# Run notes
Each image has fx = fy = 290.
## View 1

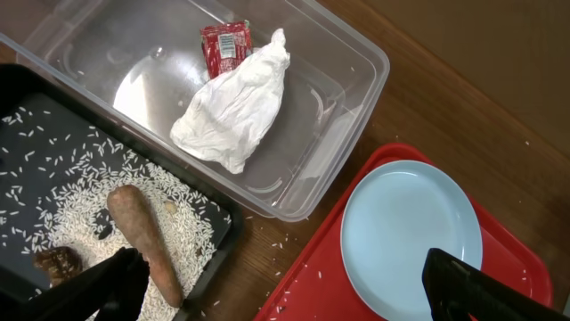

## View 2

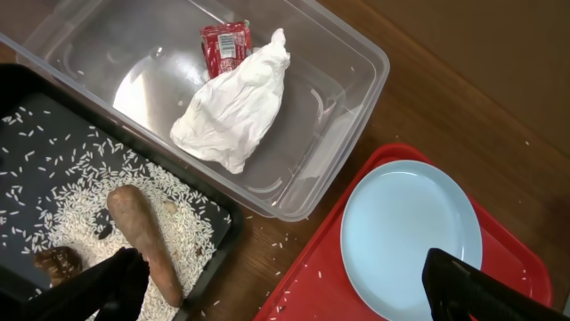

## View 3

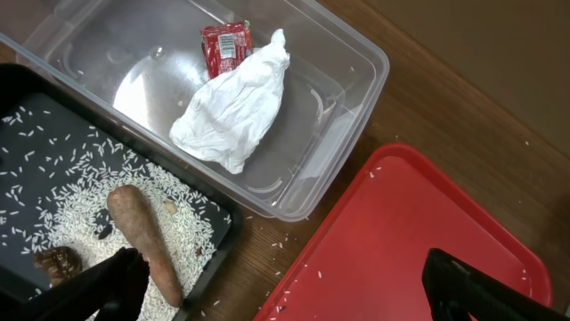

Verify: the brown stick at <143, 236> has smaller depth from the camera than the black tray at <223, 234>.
Yes.

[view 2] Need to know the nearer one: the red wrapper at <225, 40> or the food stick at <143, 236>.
food stick

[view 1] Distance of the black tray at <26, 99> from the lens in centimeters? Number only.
29.0

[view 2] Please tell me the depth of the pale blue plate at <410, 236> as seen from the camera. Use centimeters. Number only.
34.9

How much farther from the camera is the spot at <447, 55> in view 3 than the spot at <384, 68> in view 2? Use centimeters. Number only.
16.0

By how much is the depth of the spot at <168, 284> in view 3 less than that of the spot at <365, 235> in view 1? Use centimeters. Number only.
6.5

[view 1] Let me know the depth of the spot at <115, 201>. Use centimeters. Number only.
26.2

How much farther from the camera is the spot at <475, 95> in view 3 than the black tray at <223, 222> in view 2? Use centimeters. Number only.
11.6

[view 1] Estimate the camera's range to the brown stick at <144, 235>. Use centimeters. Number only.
26.6

